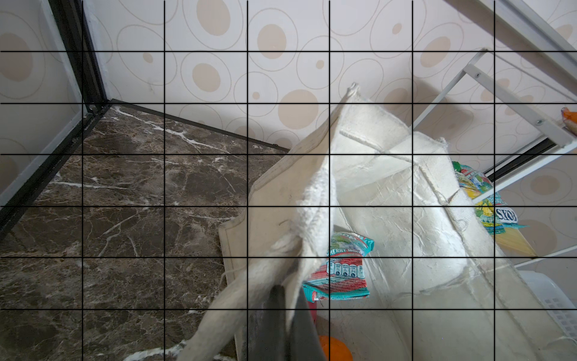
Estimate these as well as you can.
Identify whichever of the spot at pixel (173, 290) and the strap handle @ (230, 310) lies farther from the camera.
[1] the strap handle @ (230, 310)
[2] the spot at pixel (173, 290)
2
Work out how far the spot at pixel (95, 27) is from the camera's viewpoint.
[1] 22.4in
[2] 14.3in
2
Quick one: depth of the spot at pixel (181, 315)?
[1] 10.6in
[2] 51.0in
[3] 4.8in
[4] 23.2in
1
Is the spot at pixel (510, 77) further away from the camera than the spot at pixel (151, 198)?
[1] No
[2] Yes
2
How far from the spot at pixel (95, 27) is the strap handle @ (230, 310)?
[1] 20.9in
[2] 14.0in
1
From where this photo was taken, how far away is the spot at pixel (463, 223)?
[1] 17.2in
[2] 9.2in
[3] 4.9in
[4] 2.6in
2
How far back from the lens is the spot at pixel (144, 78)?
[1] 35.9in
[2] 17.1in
2
